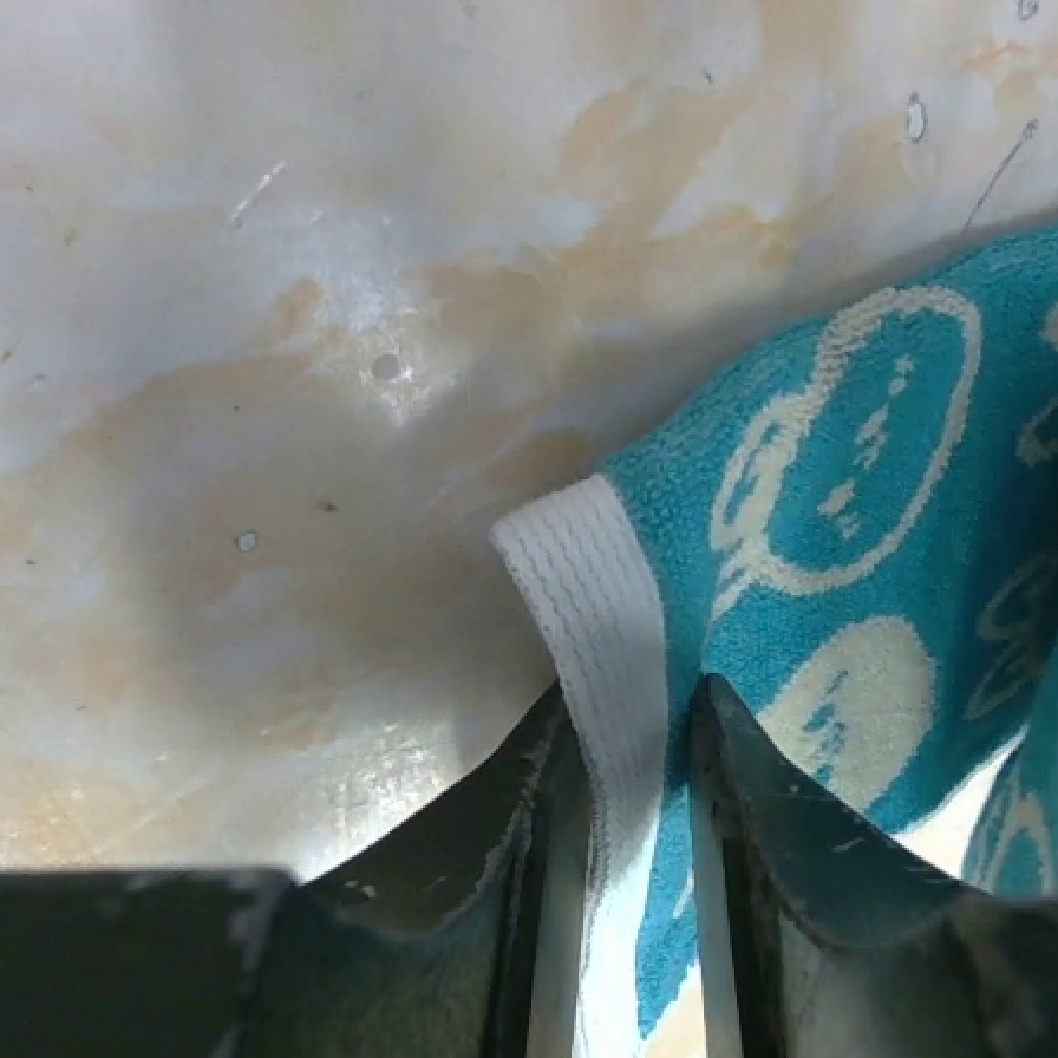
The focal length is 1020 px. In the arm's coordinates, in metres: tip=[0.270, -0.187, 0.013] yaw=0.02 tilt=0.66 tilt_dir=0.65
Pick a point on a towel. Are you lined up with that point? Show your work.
Towel: pixel (997, 520)
Spot straight below the gripper: (635, 699)
Gap right in the picture ≈ 0.070 m
Gap up in the picture ≈ 0.012 m
Picture right, in the arm's axes = (cos(yaw), sin(yaw)) = (cos(0.02), sin(0.02)) = (1.000, 0.020)
Picture up, in the arm's axes = (-sin(yaw), cos(yaw)) = (-0.020, 1.000)
Move = gap right × picture right + gap up × picture up = 0.070 × (1.000, 0.020) + 0.012 × (-0.020, 1.000) = (0.070, 0.013) m
Goal = tip + move = (0.270, -0.187) + (0.070, 0.013) = (0.340, -0.174) m
Distance to move = √(0.070² + 0.013²) = 0.071 m
Lined up (within 0.02 m)? 0.071 ≥ 0.02, so no
